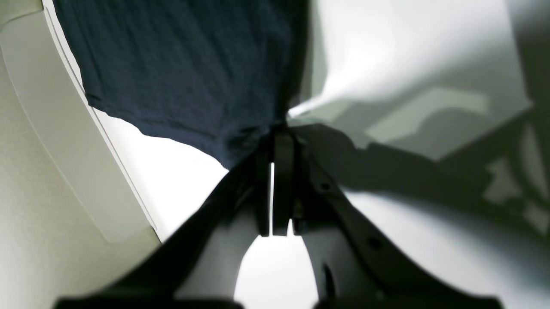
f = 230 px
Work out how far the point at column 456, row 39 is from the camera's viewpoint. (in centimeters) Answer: 7.0 cm
